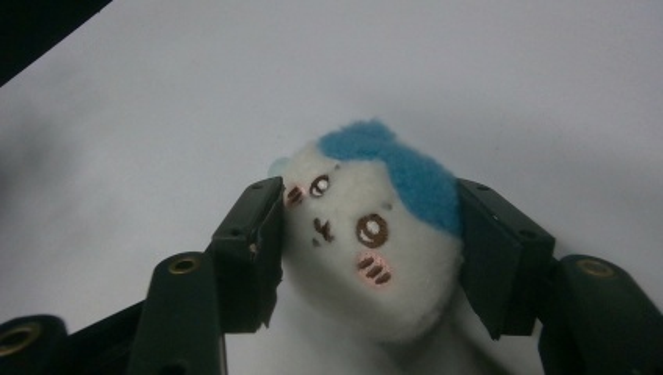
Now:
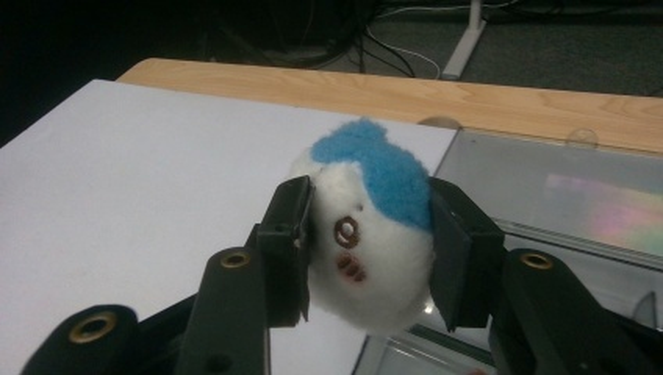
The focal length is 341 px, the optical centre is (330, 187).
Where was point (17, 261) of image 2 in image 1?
[229, 136]
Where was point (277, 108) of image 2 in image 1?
out of view
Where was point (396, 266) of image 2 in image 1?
moved
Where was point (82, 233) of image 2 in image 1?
[349, 103]
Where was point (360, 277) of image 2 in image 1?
moved
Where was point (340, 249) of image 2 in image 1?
moved
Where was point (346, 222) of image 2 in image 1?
moved
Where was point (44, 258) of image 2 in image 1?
[279, 141]
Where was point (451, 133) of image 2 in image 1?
out of view
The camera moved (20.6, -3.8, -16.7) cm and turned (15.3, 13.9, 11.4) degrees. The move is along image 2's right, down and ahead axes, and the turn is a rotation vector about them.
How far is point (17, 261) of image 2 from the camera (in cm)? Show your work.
Same point in image 1: (229, 136)
Lens distortion: small
With the camera's turn undone = (229, 136) rotated by (-15.3, -13.9, -11.4) degrees = (130, 259)
Parallax in x = 130 - 17 = 113 px
Pixels from centre = 130 - 330 = -200 px
Depth = (focal length * move right - pixels from centre * move ahead) / parallax = (341 * 20.6 - (-200) * (-16.7)) / 113 = (7024.6 - 3340) / 113 = 3684.6 / 113 = 32.6 cm
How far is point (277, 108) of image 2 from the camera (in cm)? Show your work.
Same point in image 1: out of view, so can't triangulate
Estimated depth: about 38.6 cm
